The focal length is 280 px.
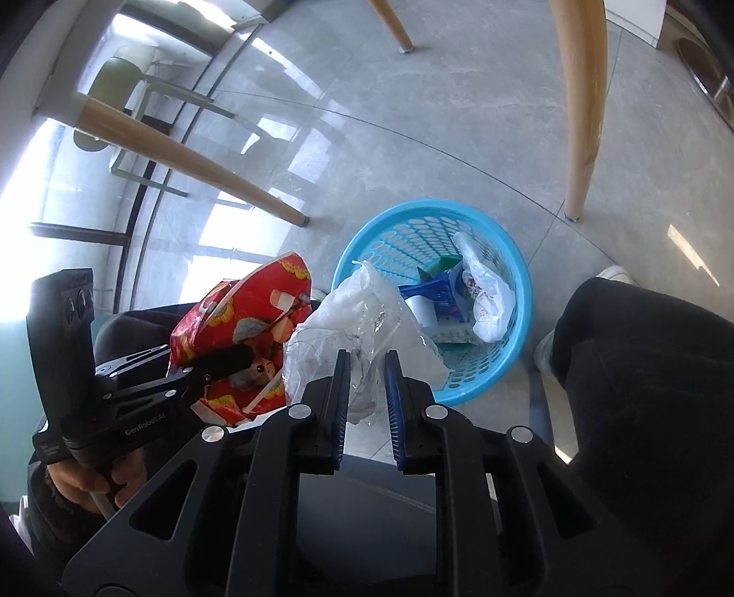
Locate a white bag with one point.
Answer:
(486,299)

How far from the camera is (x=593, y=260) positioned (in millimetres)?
432

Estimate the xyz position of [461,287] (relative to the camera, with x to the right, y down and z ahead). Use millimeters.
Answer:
(156, -6, 442)

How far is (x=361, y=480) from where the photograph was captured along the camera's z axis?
0.557ft

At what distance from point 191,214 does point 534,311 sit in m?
1.37

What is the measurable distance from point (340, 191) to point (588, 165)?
0.59m

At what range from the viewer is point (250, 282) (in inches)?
6.09

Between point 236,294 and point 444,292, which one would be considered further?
point 444,292

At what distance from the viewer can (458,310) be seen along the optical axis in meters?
0.45

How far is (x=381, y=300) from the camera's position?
5.31 inches

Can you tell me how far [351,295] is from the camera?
138 mm

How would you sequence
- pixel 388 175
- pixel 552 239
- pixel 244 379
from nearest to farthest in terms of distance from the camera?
pixel 244 379 < pixel 552 239 < pixel 388 175

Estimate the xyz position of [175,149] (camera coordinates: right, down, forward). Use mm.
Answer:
(-304, -225, 333)

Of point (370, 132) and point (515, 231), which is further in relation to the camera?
point (370, 132)

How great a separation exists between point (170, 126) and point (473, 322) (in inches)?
86.80

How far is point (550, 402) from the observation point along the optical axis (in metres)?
0.46

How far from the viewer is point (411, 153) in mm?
624

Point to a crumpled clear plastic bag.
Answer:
[358, 312]

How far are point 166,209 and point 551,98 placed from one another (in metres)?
1.82
